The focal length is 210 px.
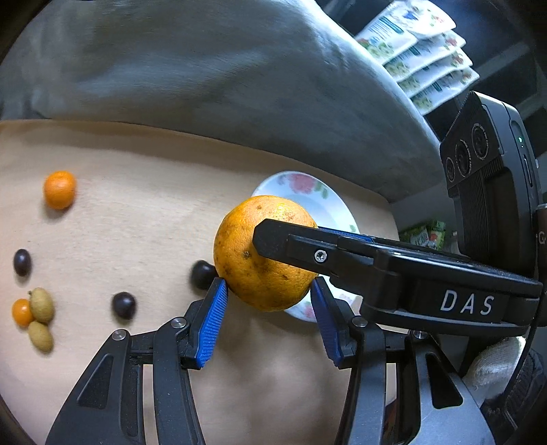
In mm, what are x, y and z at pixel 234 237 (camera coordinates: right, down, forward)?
(-19, 6, 117)

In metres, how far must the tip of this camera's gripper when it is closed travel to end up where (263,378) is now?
0.132

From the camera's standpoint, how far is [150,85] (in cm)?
12.9

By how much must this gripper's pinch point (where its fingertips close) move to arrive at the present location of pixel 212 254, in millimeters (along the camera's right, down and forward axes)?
(-55, -8, 71)

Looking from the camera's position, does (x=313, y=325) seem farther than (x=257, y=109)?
Yes

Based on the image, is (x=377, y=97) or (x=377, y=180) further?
(x=377, y=180)

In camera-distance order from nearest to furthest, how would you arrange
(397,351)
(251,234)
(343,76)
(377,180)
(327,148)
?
(397,351)
(251,234)
(343,76)
(327,148)
(377,180)

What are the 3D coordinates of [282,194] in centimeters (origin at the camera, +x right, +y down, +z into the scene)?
(1.6, -3.8, 25.0)

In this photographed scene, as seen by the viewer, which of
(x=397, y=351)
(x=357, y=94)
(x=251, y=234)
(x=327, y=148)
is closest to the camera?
(x=397, y=351)

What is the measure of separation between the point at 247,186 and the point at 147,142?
13.2cm

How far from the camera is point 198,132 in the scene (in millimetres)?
203

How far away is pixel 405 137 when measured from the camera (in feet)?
0.784

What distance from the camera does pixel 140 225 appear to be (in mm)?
171

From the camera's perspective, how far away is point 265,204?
0.123 m

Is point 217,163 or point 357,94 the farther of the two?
point 217,163

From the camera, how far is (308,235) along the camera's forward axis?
0.089 m

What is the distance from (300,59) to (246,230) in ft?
0.492

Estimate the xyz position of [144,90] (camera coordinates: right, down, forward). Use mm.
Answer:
(-110, -119, 131)

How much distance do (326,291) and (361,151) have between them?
24.8 centimetres

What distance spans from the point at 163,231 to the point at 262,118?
0.492ft

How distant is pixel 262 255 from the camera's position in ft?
0.337

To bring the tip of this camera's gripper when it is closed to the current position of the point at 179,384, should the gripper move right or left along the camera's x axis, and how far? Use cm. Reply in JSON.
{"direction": "left", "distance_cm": 2.6}

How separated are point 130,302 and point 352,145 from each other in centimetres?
31.5

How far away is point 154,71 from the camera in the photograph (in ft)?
0.396

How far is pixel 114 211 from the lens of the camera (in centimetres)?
16.0

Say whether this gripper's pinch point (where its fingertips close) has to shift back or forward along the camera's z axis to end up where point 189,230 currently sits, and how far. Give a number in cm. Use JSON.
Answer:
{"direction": "forward", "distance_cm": 6.5}

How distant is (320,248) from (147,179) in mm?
188
